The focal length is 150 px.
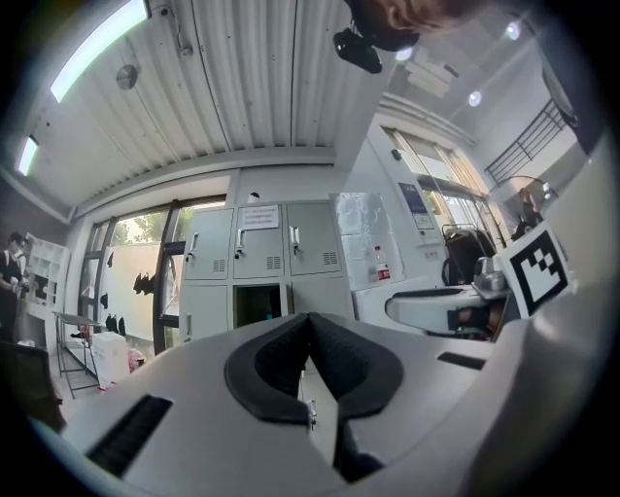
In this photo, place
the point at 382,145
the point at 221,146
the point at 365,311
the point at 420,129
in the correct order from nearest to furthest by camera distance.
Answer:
the point at 365,311 < the point at 221,146 < the point at 382,145 < the point at 420,129

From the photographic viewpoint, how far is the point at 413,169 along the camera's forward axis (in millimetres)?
2273

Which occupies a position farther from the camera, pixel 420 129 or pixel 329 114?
pixel 420 129

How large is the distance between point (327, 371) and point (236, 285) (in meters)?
0.703

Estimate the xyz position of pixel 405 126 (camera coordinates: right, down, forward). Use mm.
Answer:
(2520, -3182, 2755)

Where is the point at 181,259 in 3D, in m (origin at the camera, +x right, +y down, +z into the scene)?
(-1.580, 0.138, 1.457)

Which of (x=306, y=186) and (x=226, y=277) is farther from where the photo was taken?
(x=306, y=186)

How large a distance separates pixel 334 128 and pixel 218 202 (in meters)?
1.711

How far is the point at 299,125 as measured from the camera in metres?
1.312

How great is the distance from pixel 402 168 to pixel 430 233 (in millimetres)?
1075

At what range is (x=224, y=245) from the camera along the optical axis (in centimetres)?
73.0

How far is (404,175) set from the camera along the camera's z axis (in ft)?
5.691

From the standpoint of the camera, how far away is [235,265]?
701mm

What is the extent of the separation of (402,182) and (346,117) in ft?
3.710

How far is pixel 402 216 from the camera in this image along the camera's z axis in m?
1.469

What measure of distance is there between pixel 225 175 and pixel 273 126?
0.763 meters

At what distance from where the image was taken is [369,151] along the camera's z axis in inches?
72.90

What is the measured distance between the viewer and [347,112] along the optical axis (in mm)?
1048

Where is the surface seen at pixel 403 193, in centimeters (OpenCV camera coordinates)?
(117.9, -69.3, 159.3)

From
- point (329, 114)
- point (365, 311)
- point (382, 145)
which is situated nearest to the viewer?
point (365, 311)

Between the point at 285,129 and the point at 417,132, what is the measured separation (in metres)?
4.038

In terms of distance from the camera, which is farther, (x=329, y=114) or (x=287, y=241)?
(x=329, y=114)

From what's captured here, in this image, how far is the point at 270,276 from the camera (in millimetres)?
700
